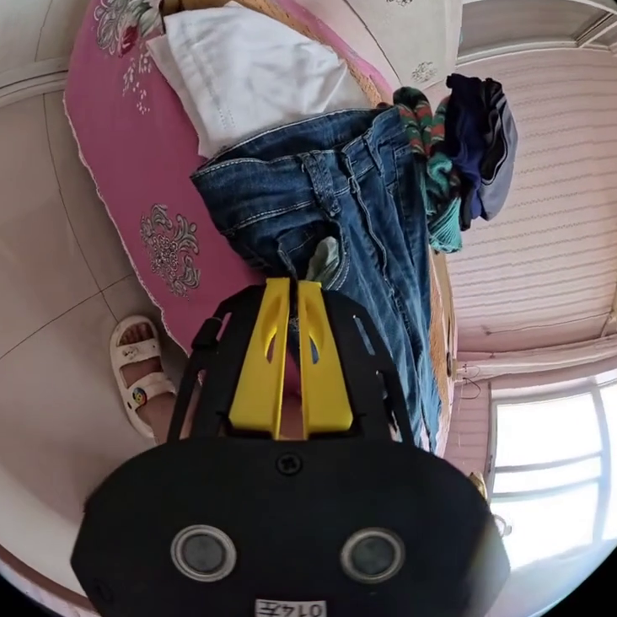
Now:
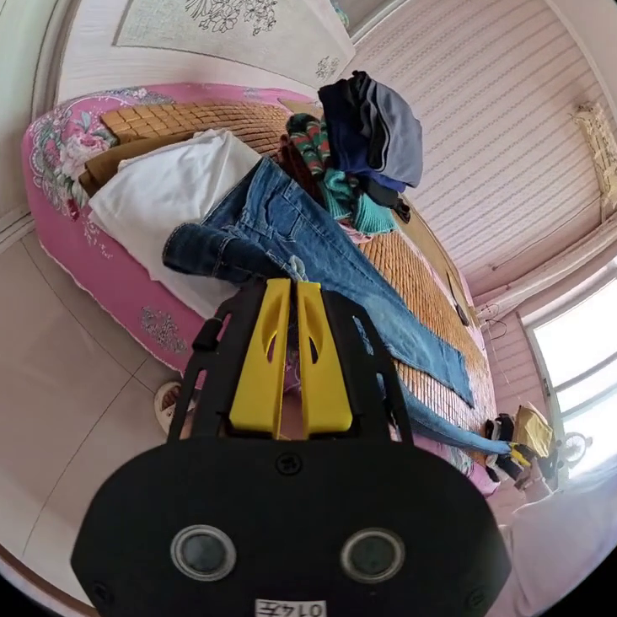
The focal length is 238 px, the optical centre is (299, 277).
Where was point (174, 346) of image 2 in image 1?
[176, 275]
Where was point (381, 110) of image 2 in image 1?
[503, 128]
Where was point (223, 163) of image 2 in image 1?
[338, 81]
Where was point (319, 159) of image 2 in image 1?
[422, 141]
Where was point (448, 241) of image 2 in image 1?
[460, 289]
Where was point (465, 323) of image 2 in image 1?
[448, 372]
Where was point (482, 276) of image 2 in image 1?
[473, 335]
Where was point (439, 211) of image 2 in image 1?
[464, 257]
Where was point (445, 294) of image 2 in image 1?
[444, 337]
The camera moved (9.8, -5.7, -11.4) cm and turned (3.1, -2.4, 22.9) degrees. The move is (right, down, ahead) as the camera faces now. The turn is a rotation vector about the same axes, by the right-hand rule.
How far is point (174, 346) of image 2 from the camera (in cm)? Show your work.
Match in image 1: (176, 275)
Lens distortion: too large to triangulate
Depth ~ 40.8 cm
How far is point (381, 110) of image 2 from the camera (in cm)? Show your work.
Match in image 1: (503, 128)
Lens distortion: too large to triangulate
Depth ~ 43.2 cm
